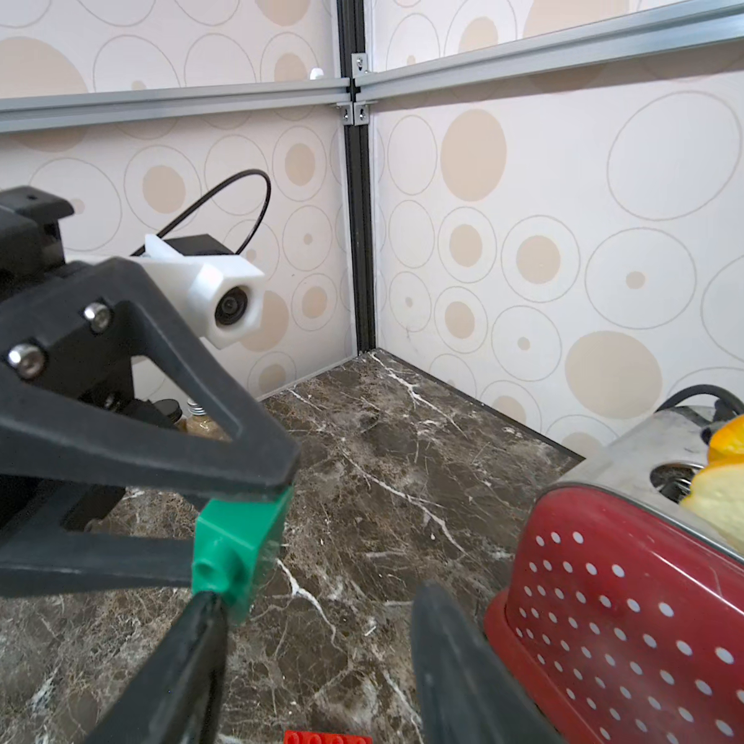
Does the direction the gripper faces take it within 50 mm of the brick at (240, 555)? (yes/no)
Yes
